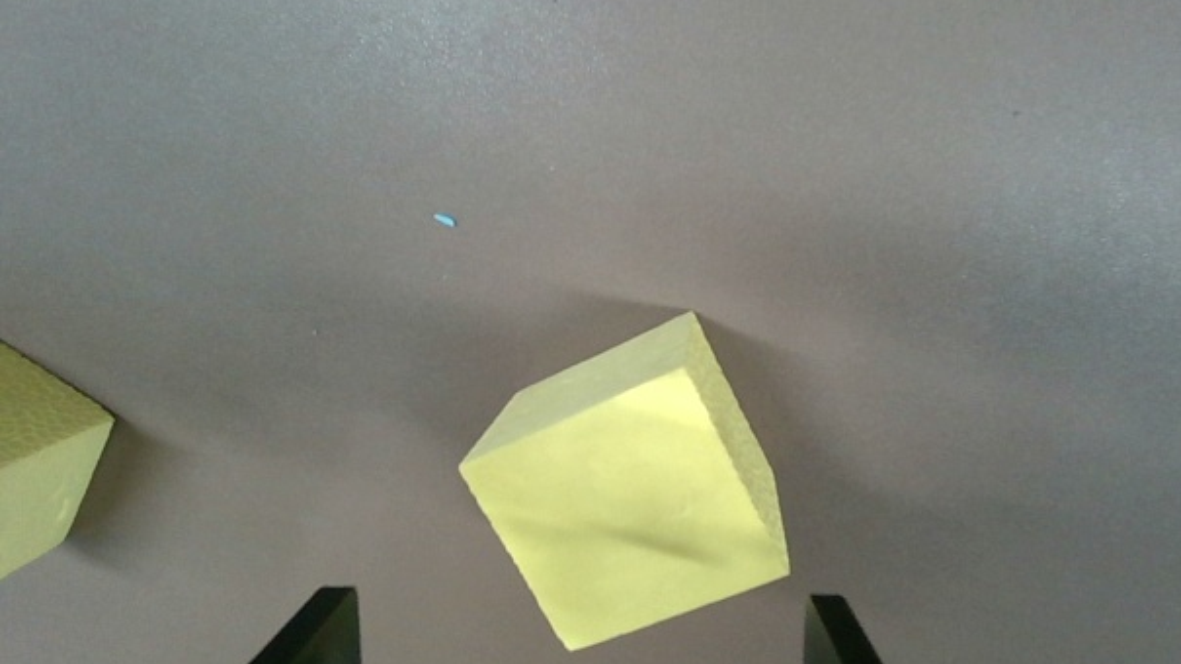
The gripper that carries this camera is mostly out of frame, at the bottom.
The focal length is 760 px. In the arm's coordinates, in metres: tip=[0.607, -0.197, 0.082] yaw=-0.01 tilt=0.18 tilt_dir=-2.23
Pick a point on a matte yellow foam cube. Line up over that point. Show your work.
Matte yellow foam cube: at (621, 483)
Spot straight below the gripper: (603, 563)
Gap right in the image ~ 0.006 m
Gap up in the image ~ 0.023 m
Image right, in the arm's axes = (cos(yaw), sin(yaw)) = (cos(-0.01), sin(-0.01)) = (1.000, -0.010)
Image up, in the arm's axes = (-sin(yaw), cos(yaw)) = (0.010, 1.000)
Move = gap right * image right + gap up * image up = 0.006 * (1.000, -0.010) + 0.023 * (0.010, 1.000) = (0.006, 0.023) m
Goal = tip + move = (0.607, -0.197) + (0.006, 0.023) = (0.613, -0.174) m
Distance to move = sqrt(0.006**2 + 0.023**2) = 0.024 m
Lined up before the move (within 0.02 m)? 0.024 >= 0.02, so no
